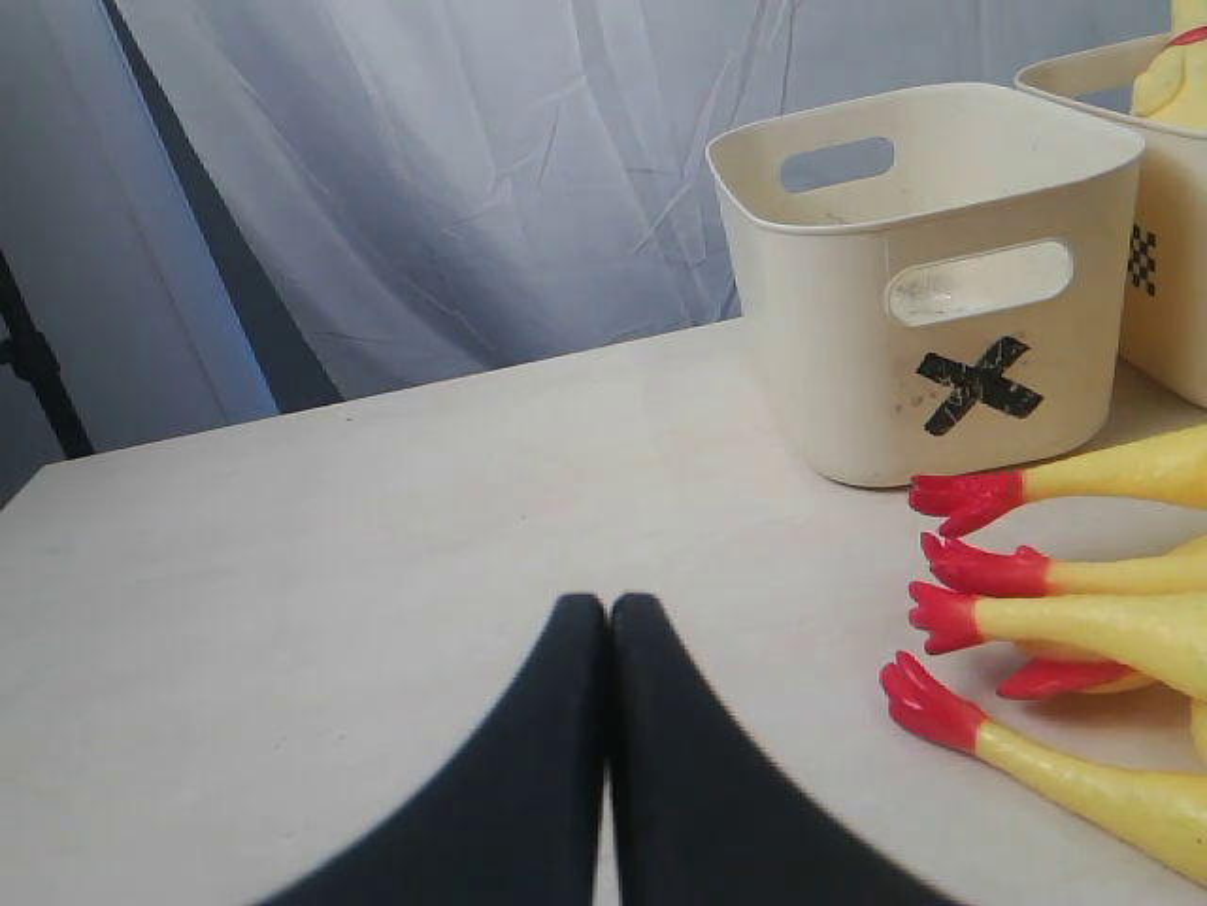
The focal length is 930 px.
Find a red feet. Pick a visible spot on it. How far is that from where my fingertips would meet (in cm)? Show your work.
Where the fingertips would meet: pixel (614, 658), depth: about 12.0 cm
Red feet: pixel (925, 706), depth: about 32.1 cm
Ahead = object depth - fingertip depth = 32.1 - 12.0 = 20.1 cm
Right of the fingertips: about 11.0 cm
Down from the fingertips: about 7.0 cm
Distance = sqrt(ahead^2 + right^2 + down^2) = sqrt(20.1^2 + 11.0^2 + 7.0^2) = 24.0 cm
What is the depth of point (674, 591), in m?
0.436
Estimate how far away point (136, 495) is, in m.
0.637
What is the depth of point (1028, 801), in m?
0.309
